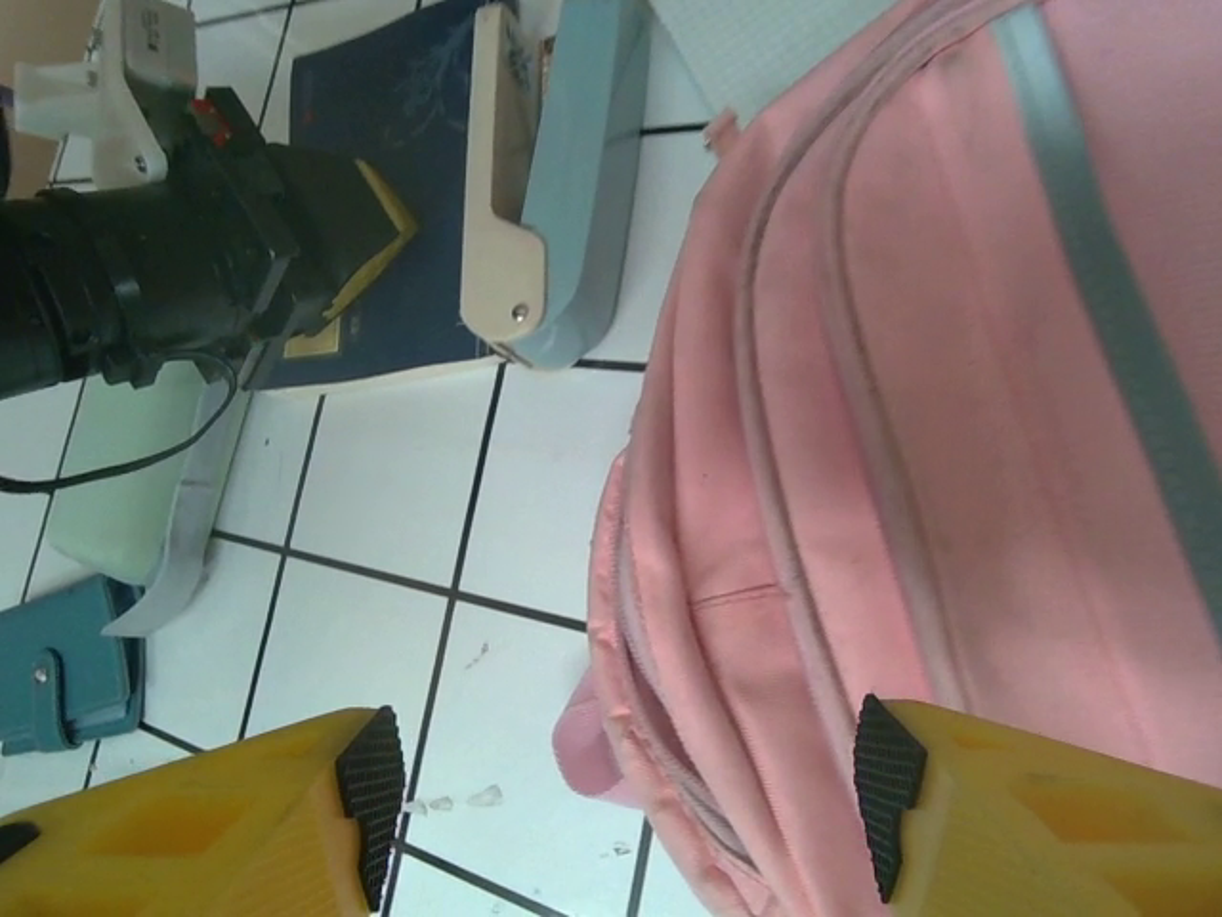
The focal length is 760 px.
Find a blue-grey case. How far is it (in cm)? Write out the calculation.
Position in the image: (573, 172)
Endpoints: (467, 175), (636, 188)
Size in the image = sqrt((636 - 467)**2 + (188 - 175)**2) = 169 px
Physical size ~ 6.6 cm
Distance = focal length * physical size / size in the image = 760 * 6.6 / 169 = 29.7 cm
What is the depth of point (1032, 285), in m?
0.165
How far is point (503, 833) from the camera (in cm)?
27.8
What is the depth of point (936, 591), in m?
0.162
